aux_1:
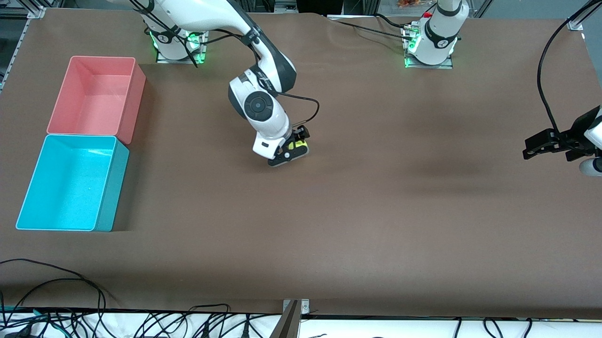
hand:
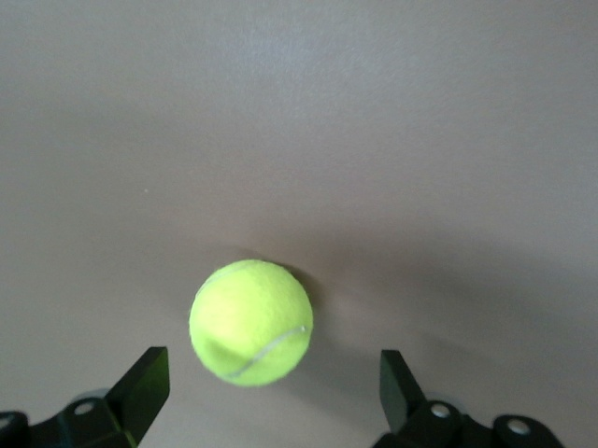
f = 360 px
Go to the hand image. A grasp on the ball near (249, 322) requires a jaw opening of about 2.3 inches.
